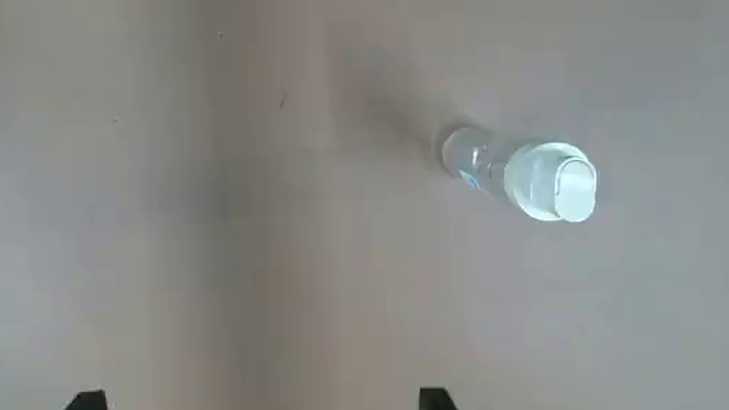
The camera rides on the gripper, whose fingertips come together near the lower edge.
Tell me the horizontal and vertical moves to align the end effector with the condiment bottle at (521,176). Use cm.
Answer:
17.7 centimetres right, 4.5 centimetres up
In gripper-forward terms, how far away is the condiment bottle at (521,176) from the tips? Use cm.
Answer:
Roughly 26.3 centimetres
